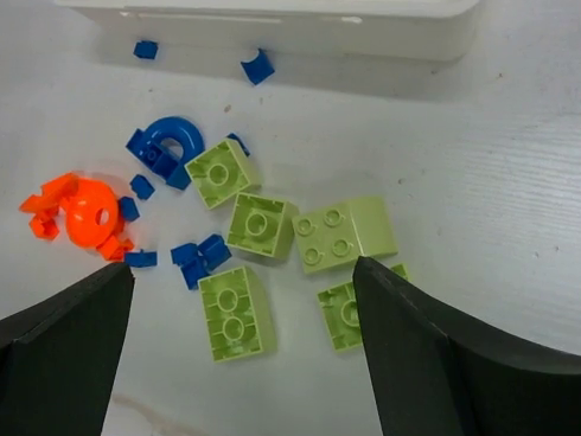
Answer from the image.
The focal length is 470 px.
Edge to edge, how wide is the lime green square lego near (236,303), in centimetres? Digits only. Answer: 3.6
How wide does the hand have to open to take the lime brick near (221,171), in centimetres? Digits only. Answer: 3.6
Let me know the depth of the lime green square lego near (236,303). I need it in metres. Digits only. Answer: 0.258
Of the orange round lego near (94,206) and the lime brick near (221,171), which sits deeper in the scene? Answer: orange round lego
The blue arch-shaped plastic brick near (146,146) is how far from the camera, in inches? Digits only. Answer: 12.3
